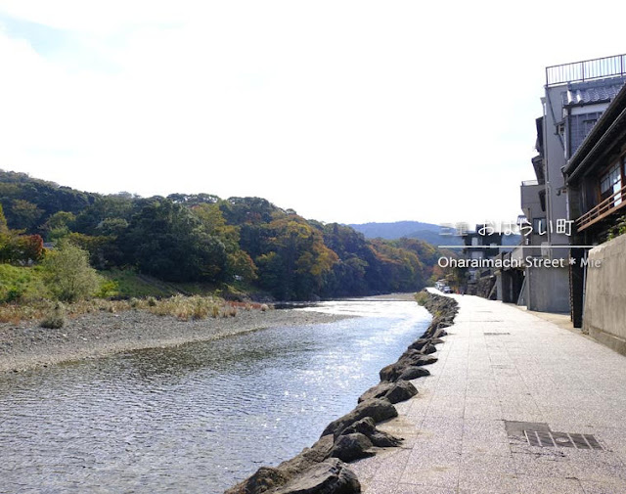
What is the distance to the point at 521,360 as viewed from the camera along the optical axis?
32.5 ft

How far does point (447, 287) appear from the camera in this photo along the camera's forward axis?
7281cm

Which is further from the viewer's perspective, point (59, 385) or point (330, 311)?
point (330, 311)

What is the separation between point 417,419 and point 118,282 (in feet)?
133

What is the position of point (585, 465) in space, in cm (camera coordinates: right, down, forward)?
(223, 179, 412)

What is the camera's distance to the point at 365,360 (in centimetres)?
1620

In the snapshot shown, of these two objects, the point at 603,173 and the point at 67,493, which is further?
the point at 603,173

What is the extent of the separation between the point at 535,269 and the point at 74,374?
2155 cm

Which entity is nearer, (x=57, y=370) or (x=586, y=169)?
(x=57, y=370)

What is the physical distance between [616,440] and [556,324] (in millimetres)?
14268

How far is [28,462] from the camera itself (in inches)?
284

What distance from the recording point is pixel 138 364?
15719 mm

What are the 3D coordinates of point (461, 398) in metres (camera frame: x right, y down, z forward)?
(1.97, 2.01, 6.67)

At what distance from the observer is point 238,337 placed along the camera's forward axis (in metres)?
23.5

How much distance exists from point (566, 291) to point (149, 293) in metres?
32.4

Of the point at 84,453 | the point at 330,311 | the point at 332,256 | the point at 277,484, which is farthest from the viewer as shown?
the point at 332,256

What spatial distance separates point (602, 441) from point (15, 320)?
20.7 m

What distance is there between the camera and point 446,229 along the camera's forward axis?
52.3 m

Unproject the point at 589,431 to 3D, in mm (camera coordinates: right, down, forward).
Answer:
(2802, 1874, 5090)

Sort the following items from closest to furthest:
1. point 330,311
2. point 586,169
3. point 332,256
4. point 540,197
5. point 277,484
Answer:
point 277,484
point 586,169
point 540,197
point 330,311
point 332,256

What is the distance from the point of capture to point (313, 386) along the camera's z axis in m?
12.2

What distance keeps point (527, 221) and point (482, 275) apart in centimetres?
3310

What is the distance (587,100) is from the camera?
847 inches
